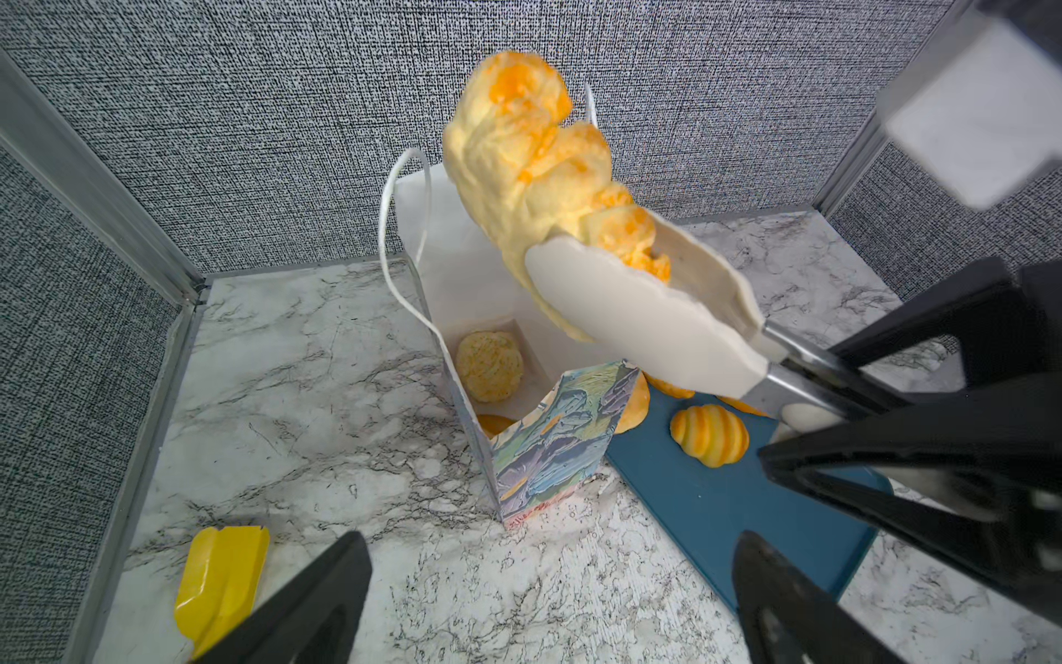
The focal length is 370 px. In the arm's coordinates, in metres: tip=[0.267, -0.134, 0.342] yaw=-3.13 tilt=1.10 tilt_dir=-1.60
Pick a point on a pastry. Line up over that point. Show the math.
Pastry: at (529, 156)
Going straight down, the gripper lands at: (513, 610)
Error right in the image ≈ -0.009 m (measured in the arm's xy plane; from this camera angle, the point appears right of the landing spot)
Error up in the image ≈ 0.110 m
Image right, in the arm's axes = (cos(yaw), sin(yaw)) = (cos(-3.13), sin(-3.13)) = (-1.000, -0.012)
Image up, in the arm's axes = (-sin(yaw), cos(yaw)) = (0.012, -1.000)
Move = error right × image right + error up × image up = -0.009 × (-1.000, -0.012) + 0.110 × (0.012, -1.000) = (0.010, -0.110) m
Target = tip + move = (0.267, -0.134) + (0.010, -0.110) = (0.277, -0.244) m
Distance to move = √(0.010² + (-0.110)²) = 0.110 m
Lined up already (within 0.02 m)? 0.110 ≥ 0.02, so no
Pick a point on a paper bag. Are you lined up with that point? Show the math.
Paper bag: at (551, 448)
Going straight down, the gripper lands at: (513, 610)
Error right in the image ≈ 0.019 m
Error up in the image ≈ 0.085 m
Image right, in the arm's axes = (cos(yaw), sin(yaw)) = (cos(-3.13), sin(-3.13)) = (-1.000, -0.012)
Image up, in the arm's axes = (-sin(yaw), cos(yaw)) = (0.012, -1.000)
Move = error right × image right + error up × image up = 0.019 × (-1.000, -0.012) + 0.085 × (0.012, -1.000) = (-0.018, -0.085) m
Target = tip + move = (0.267, -0.134) + (-0.018, -0.085) = (0.249, -0.219) m
Distance to move = √((-0.018)² + (-0.085)²) = 0.087 m
Lined up (within 0.02 m)? 0.087 ≥ 0.02, so no
